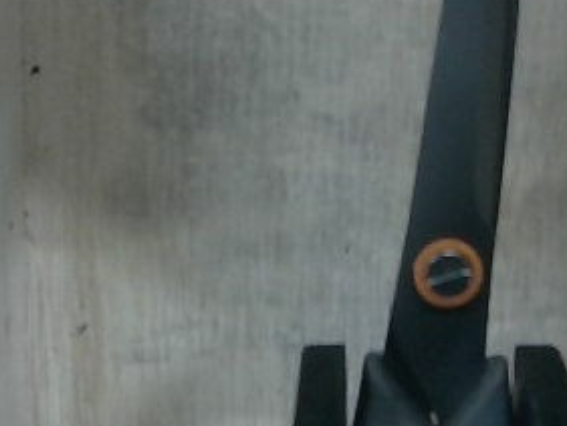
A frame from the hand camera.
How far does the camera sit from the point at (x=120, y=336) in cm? 18.6 cm
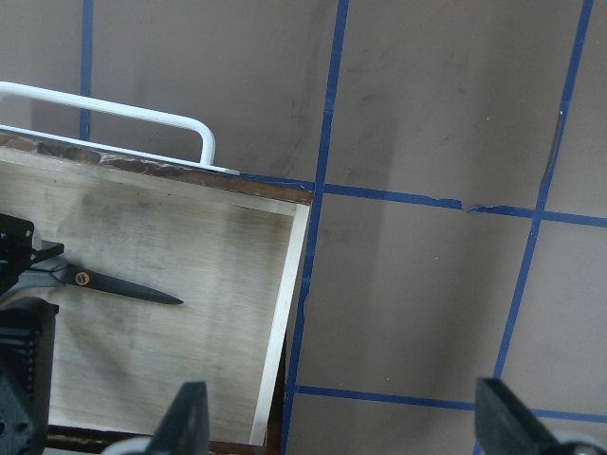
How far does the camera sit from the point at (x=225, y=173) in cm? 29.2 cm
